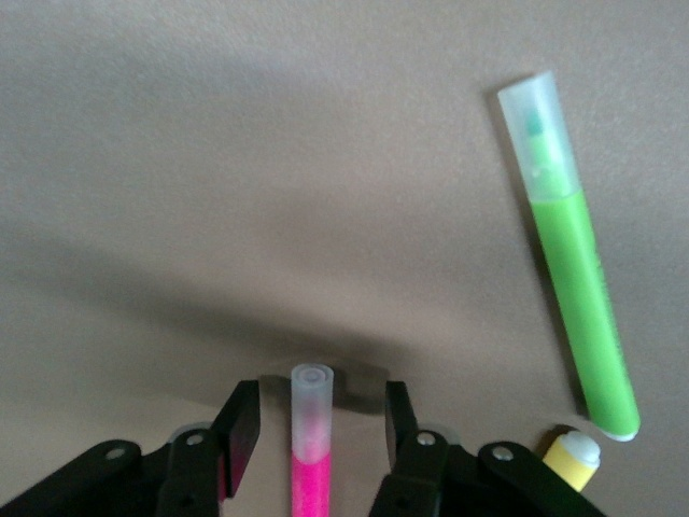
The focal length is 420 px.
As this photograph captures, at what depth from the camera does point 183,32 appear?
0.405 ft

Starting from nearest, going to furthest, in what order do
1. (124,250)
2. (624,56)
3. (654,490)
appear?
(624,56)
(124,250)
(654,490)

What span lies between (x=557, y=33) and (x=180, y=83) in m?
0.113

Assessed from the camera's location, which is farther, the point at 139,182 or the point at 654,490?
the point at 654,490

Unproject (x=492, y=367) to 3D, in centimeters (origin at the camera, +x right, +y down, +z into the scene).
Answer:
(5.4, 3.9, 15.5)

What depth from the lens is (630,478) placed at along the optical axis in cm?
16.8

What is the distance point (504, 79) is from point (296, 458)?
5.91 inches

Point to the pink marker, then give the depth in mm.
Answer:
[309,447], 155 mm

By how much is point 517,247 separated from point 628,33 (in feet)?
0.222

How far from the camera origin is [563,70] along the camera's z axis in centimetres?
12.1

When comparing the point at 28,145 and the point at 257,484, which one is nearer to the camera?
the point at 28,145

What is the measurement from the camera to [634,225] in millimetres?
135

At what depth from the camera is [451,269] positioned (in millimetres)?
143

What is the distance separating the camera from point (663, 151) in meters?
0.127

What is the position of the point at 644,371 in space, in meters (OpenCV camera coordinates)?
(0.109, 0.040, 0.152)

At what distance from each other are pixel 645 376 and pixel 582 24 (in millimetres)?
123

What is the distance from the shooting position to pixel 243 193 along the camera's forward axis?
13.8 cm

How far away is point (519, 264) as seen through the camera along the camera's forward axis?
14.2 cm
